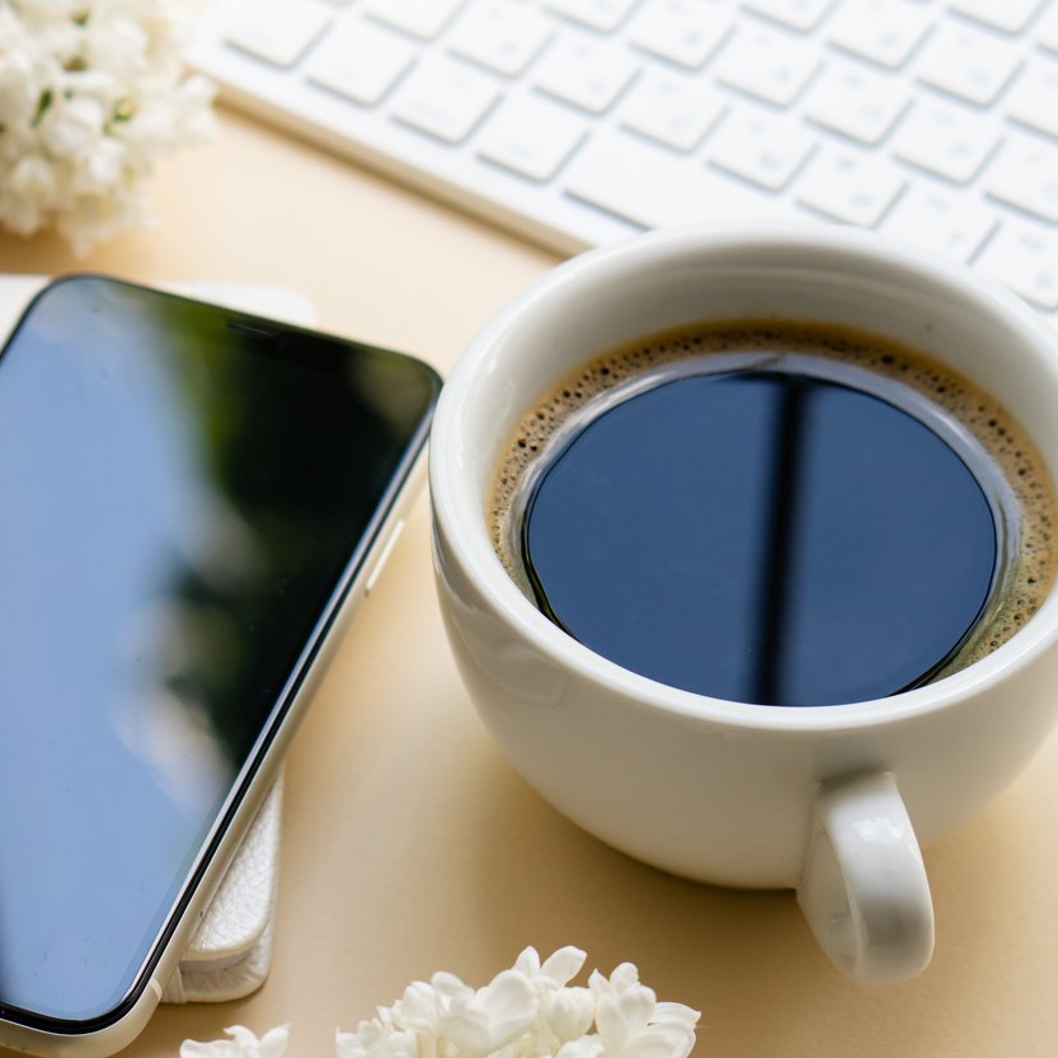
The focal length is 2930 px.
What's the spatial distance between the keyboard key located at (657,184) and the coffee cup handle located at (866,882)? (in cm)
Approx. 18.8 cm
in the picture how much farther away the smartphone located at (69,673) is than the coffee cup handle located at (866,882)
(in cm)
Approx. 7.7 cm
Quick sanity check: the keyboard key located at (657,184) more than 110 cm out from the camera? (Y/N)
N
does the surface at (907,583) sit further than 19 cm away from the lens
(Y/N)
Y
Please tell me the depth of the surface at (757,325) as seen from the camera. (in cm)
Approx. 47.9 cm
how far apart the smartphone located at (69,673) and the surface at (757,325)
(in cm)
Approx. 12.8 cm
